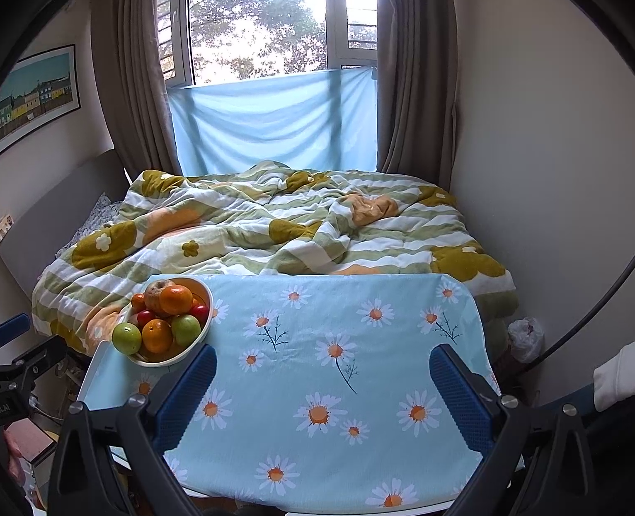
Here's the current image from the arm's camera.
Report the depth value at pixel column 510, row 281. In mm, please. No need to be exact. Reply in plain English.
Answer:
Pixel column 510, row 281 lies at roughly 543 millimeters from the camera.
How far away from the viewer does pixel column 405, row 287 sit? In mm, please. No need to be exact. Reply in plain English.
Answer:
The z-distance from the camera to pixel column 405, row 287 is 461 millimeters.
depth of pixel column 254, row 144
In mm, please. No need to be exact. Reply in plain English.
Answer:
In camera coordinates, pixel column 254, row 144 has a depth of 1490 millimeters.
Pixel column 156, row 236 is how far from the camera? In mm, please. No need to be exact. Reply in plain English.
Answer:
The z-distance from the camera to pixel column 156, row 236 is 894 millimeters.
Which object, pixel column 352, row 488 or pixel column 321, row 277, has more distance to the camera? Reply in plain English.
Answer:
For pixel column 352, row 488 versus pixel column 321, row 277, the deeper object is pixel column 321, row 277.
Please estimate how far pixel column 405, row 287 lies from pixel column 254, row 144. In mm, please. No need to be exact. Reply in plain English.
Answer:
The straight-line distance between pixel column 405, row 287 and pixel column 254, row 144 is 1419 millimeters.
